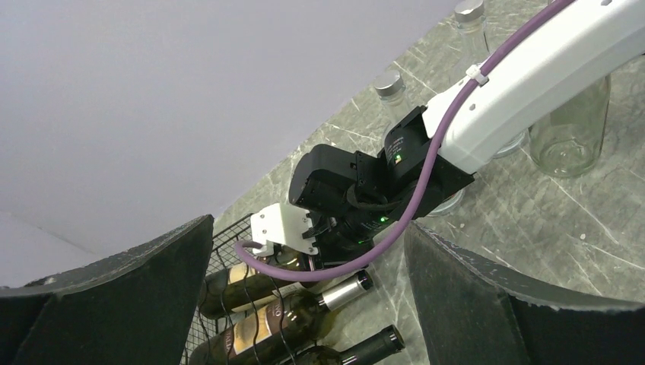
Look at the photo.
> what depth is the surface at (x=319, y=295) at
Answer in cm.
46.6 centimeters
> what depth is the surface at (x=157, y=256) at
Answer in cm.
9.8 centimeters
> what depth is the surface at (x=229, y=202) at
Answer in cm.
80.8 centimeters
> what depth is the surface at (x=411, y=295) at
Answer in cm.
46.2 centimeters
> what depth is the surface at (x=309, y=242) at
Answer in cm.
39.9 centimeters
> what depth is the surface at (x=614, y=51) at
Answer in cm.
20.6 centimeters
